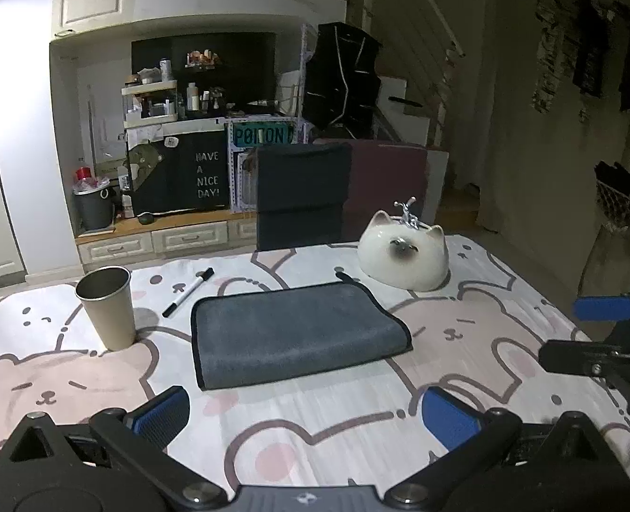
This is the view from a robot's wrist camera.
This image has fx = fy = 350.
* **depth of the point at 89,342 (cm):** 45.4
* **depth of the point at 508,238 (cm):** 272.4
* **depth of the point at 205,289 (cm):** 59.7
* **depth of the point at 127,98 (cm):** 176.2
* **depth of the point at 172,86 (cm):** 176.7
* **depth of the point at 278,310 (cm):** 54.8
